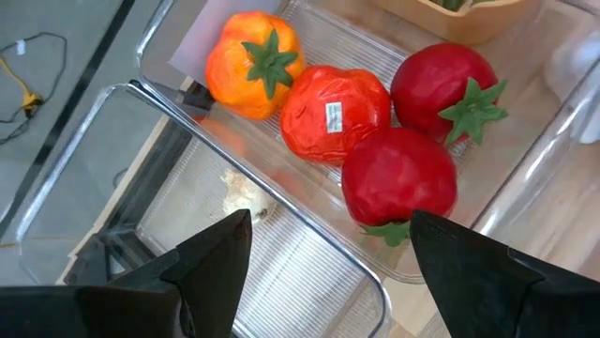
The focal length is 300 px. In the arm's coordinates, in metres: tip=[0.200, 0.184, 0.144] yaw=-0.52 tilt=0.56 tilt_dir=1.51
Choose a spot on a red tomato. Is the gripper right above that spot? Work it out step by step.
Red tomato: at (336, 109)
Where the gripper would land: (354, 222)
Offset right in the image ~ -0.011 m
Offset up in the image ~ 0.074 m
Image right, in the arm's axes = (cos(yaw), sin(yaw)) = (cos(-0.52), sin(-0.52)) = (0.868, -0.497)
Image up, in the arm's axes = (-sin(yaw), cos(yaw)) = (0.497, 0.868)
Move = offset right * image right + offset up * image up = -0.011 * (0.868, -0.497) + 0.074 * (0.497, 0.868) = (0.027, 0.070) m
Goal = tip + move = (0.200, 0.184) + (0.027, 0.070) = (0.227, 0.254) m
Length of the move = sqrt(0.027**2 + 0.070**2) = 0.075 m
Lined up (within 0.02 m)? 0.075 >= 0.02, so no
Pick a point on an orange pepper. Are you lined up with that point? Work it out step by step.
Orange pepper: at (255, 64)
Where the gripper would land: (354, 222)
Offset right in the image ~ -0.069 m
Offset up in the image ~ 0.112 m
Image right, in the arm's axes = (cos(yaw), sin(yaw)) = (cos(-0.52), sin(-0.52)) = (0.868, -0.497)
Image up, in the arm's axes = (-sin(yaw), cos(yaw)) = (0.497, 0.868)
Move = offset right * image right + offset up * image up = -0.069 * (0.868, -0.497) + 0.112 * (0.497, 0.868) = (-0.004, 0.132) m
Goal = tip + move = (0.200, 0.184) + (-0.004, 0.132) = (0.196, 0.316) m
Length of the move = sqrt((-0.004)**2 + 0.132**2) = 0.132 m
Lined up (within 0.02 m)? 0.132 >= 0.02, so no
